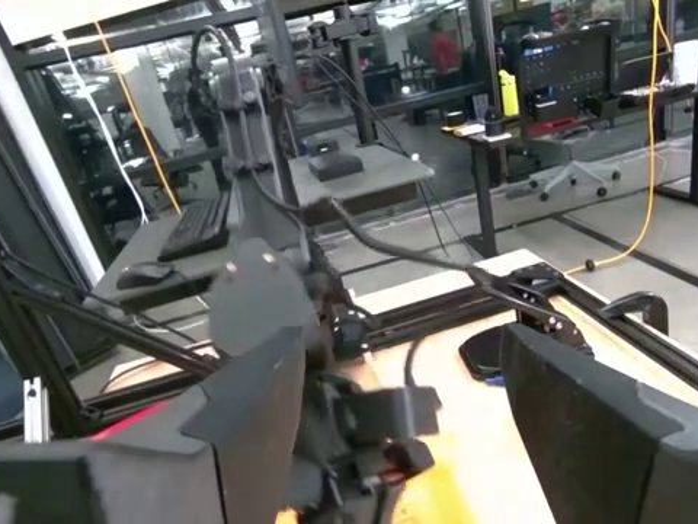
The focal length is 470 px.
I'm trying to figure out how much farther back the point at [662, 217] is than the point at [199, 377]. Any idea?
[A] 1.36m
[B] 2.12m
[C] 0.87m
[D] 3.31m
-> [B]
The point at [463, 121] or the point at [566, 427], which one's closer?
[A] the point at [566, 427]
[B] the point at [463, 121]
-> [A]
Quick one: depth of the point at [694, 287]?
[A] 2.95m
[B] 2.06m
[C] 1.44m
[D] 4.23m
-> [B]
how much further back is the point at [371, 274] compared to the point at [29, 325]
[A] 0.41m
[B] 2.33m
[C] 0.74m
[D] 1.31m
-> [B]
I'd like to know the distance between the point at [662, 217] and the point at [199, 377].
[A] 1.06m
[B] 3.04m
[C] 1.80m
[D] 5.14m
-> [B]
